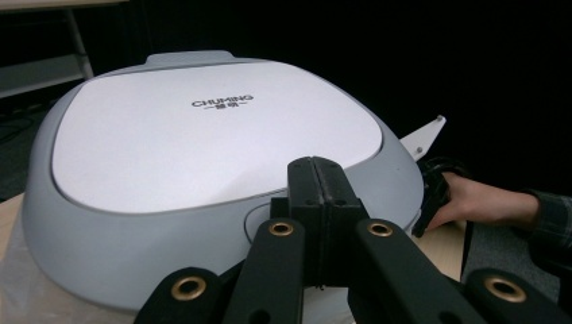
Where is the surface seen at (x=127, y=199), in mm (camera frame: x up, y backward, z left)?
(-14, -111, 61)

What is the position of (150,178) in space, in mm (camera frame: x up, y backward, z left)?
(-7, -121, 56)

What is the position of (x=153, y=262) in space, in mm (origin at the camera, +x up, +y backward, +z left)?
(-32, -94, 43)

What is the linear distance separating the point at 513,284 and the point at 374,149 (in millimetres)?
102

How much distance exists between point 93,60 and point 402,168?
265.4 cm

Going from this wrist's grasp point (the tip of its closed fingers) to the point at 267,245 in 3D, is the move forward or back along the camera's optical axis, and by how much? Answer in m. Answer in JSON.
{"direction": "back", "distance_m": 0.048}

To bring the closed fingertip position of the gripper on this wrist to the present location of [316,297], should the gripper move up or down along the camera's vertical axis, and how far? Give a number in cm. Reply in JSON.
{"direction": "down", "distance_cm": 3.5}

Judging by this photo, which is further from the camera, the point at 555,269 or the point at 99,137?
the point at 555,269

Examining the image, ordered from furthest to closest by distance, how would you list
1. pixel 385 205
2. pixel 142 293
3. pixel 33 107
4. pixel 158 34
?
pixel 33 107
pixel 158 34
pixel 385 205
pixel 142 293

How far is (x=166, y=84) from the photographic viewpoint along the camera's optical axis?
0.635ft

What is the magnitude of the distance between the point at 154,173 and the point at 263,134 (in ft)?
0.19

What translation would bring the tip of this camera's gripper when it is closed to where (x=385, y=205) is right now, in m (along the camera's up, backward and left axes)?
(-0.011, -0.011, -0.032)

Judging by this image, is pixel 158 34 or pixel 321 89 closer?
pixel 321 89

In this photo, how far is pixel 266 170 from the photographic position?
5.19 inches

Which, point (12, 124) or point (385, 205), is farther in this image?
point (12, 124)

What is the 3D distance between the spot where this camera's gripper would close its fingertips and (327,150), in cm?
3.9

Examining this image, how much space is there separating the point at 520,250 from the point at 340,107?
1.66 meters

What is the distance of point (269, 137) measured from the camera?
0.15 metres

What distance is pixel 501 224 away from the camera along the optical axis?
0.38m

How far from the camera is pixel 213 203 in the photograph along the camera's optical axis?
0.11 metres

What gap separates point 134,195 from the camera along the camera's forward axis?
0.371 ft

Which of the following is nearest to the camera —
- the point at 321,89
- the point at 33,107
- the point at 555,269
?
the point at 321,89

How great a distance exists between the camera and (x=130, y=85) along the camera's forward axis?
0.19 meters

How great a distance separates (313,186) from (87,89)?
0.17 m

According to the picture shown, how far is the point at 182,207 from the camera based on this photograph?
0.11 metres

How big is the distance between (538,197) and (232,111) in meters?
0.41

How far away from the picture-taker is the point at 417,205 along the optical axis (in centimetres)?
13.3
